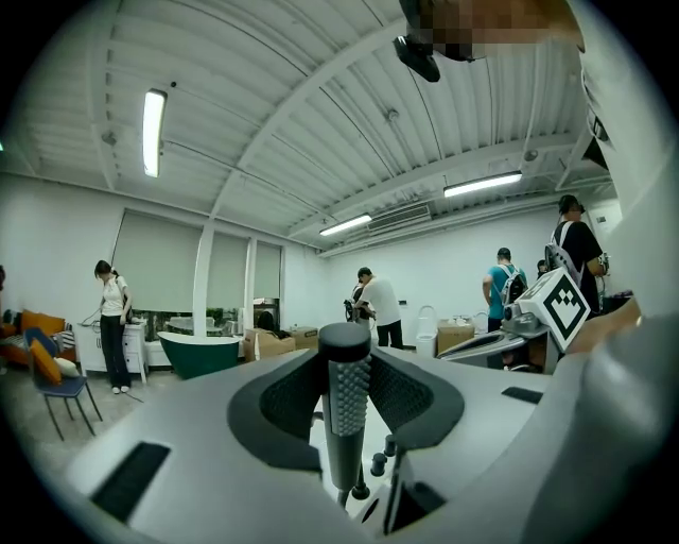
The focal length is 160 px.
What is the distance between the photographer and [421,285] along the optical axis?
10.655ft

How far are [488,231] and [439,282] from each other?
4.852ft

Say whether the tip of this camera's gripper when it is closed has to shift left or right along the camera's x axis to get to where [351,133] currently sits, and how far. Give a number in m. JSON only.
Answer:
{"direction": "right", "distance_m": 0.104}

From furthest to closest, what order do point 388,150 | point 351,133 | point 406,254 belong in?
point 406,254
point 388,150
point 351,133

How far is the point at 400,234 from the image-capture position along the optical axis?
3193mm

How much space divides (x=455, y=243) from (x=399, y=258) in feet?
4.171

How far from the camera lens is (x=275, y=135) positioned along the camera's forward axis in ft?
4.375

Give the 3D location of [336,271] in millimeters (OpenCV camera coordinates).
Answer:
(-126, 14, 4611)

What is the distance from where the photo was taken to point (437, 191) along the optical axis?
2317 mm

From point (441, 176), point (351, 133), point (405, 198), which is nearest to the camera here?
point (351, 133)

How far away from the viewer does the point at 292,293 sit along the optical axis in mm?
3785

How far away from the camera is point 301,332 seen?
3.101 meters

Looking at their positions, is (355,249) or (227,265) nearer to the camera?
(227,265)

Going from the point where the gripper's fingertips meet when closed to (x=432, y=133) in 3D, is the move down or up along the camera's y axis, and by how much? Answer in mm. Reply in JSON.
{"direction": "up", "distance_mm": 1593}

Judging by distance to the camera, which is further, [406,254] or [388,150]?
[406,254]

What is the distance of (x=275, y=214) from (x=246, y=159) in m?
1.582

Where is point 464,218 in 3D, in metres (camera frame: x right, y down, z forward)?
(2.296, -0.985, 2.490)

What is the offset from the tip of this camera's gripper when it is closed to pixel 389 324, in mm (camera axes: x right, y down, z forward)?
(725, 754, 2181)

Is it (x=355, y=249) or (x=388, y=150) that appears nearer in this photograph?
(x=388, y=150)

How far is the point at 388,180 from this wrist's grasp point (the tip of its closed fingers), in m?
2.546

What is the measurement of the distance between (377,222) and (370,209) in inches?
11.53

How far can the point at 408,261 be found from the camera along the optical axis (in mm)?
3458

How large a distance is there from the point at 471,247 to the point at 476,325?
1.558 metres

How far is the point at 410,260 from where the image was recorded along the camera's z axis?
11.328 feet

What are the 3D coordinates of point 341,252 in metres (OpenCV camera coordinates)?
(-0.003, -0.499, 4.251)

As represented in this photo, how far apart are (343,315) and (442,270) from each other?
2.721 m

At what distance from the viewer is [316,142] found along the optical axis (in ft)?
4.956
